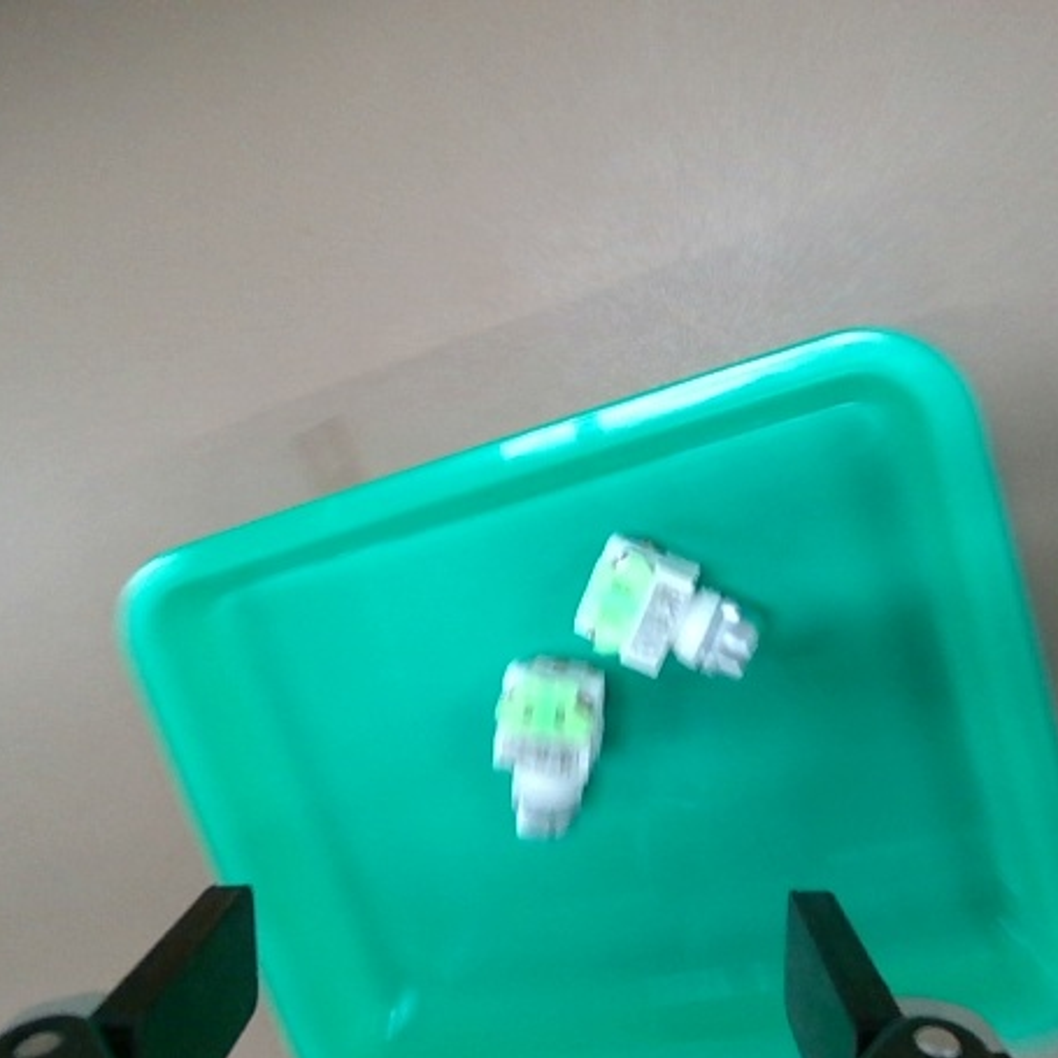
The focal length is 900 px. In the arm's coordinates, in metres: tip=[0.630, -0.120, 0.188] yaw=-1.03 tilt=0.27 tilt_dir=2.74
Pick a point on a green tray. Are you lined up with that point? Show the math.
Green tray: pixel (324, 645)
Spot straight below the gripper: (661, 613)
Offset right in the picture: about -0.148 m
Offset up in the picture: about -0.025 m
Picture right, in the arm's axes = (cos(yaw), sin(yaw)) = (cos(-1.03), sin(-1.03)) = (0.515, -0.857)
Picture up, in the arm's axes = (-sin(yaw), cos(yaw)) = (0.857, 0.515)
Move = offset right * picture right + offset up * picture up = -0.148 * (0.515, -0.857) + (-0.025) * (0.857, 0.515) = (-0.098, 0.114) m
Target = tip + move = (0.630, -0.120) + (-0.098, 0.114) = (0.532, -0.006) m
Length of the move = sqrt((-0.098)^2 + 0.114^2) = 0.150 m
Lined up (within 0.02 m)? 0.150 >= 0.02, so no
